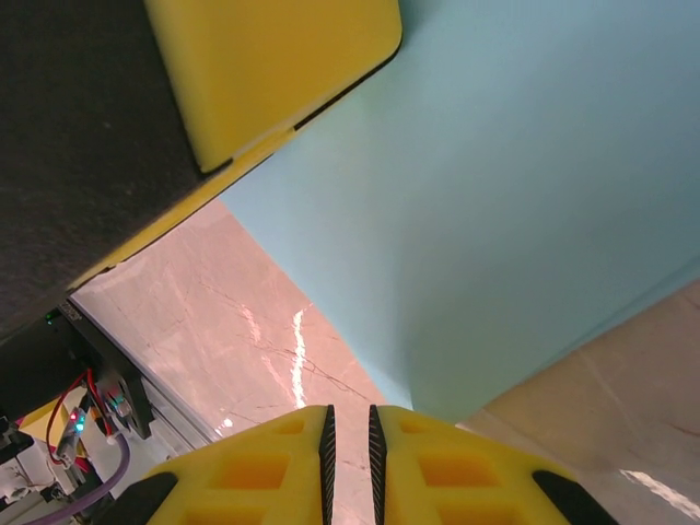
the depth at the spot at pixel x=626, y=336 in cm?
6.4 centimetres
Which of the spot at pixel x=105, y=485 and the spot at pixel x=486, y=331 is at the front, depth-wise?
the spot at pixel x=486, y=331
Please give distance of the spot at pixel x=105, y=485 from the spot at pixel x=399, y=289. (in cm)
32.4 centimetres
What's the distance from my viewpoint to the spot at pixel x=419, y=338 in cm?
9.4 centimetres
How far does the camera sit from the spot at pixel x=184, y=331 in cm?
18.9 centimetres
What is the depth value of the spot at pixel x=399, y=289 in cm?
9.2 centimetres
Calculate the distance from the spot at pixel x=626, y=336 to the spot at pixel x=184, y=331. (in cm)
17.0 centimetres
How far off is the spot at pixel x=419, y=338 from the spot at pixel x=123, y=396 in cm?
27.5 centimetres
